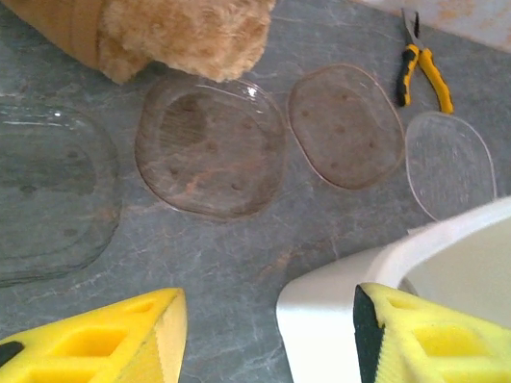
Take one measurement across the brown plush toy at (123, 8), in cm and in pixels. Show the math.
Physical size ≈ 21.6 cm
Endpoints: (8, 8), (272, 8)
Size in the image = 272 − 8 = 264 px
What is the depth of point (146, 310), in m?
0.078
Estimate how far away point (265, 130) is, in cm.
39.9
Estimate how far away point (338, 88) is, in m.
0.453
